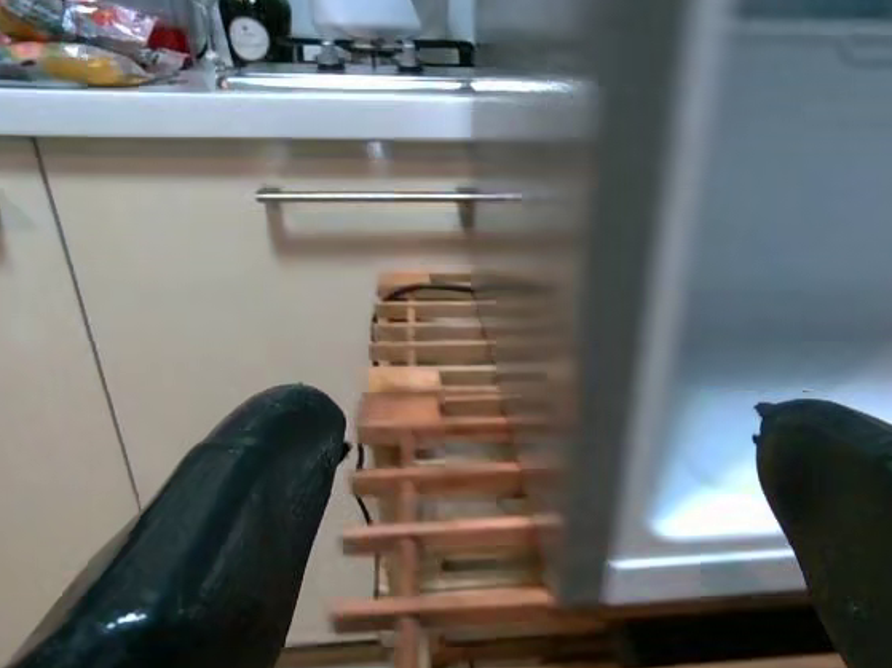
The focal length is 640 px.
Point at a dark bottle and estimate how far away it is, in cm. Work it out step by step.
Pixel: (252, 8)
Edges: (224, 24), (291, 24)
Apparent size = 291 - 224 = 67 px
True size: about 9.3 cm
Depth = focal length * true size / apparent size = 640 * 9.3 / 67 = 88.8 cm
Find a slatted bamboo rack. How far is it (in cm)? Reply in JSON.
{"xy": [466, 530], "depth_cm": 29.4}
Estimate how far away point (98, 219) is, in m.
0.60
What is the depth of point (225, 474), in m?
0.07
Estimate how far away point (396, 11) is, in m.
0.86
